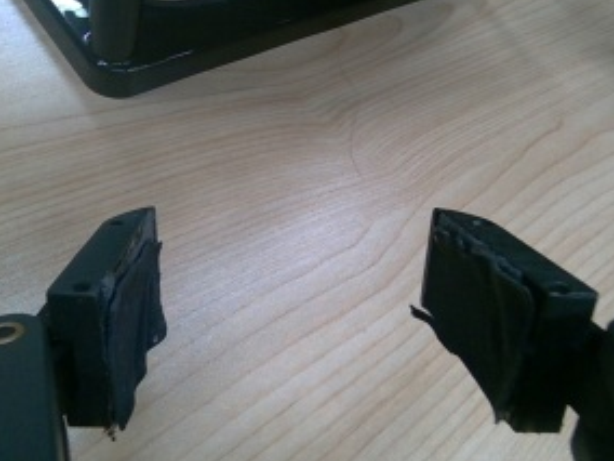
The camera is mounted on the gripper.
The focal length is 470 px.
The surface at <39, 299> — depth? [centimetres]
12.4
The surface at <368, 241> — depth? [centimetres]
18.1
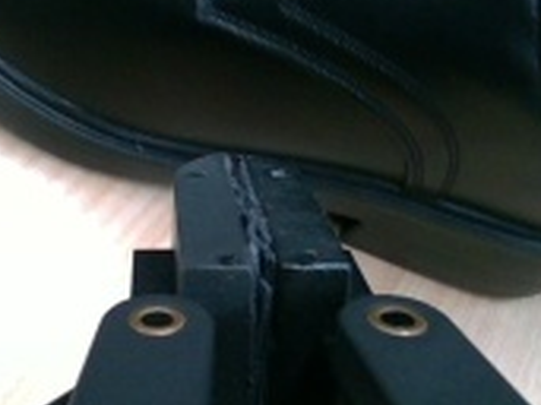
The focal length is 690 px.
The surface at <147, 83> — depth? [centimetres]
17.2
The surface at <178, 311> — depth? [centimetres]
7.4
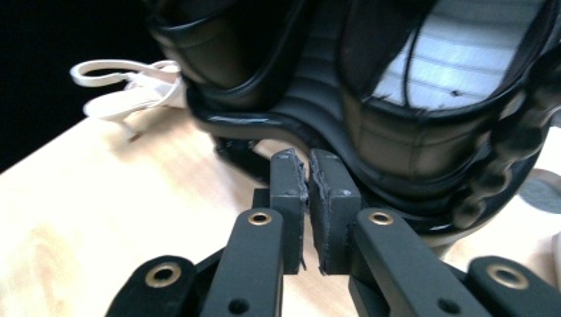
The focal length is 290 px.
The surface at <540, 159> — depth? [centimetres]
29.0
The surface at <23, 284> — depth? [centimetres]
30.5
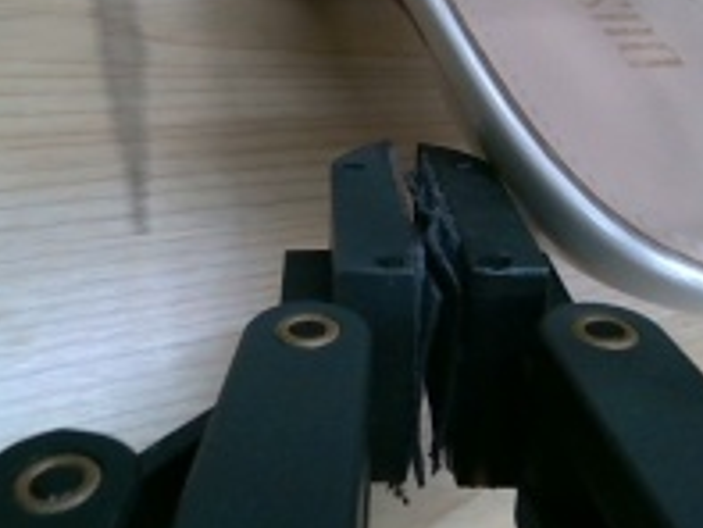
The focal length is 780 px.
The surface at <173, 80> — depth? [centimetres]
14.6
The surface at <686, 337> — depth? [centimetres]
16.5
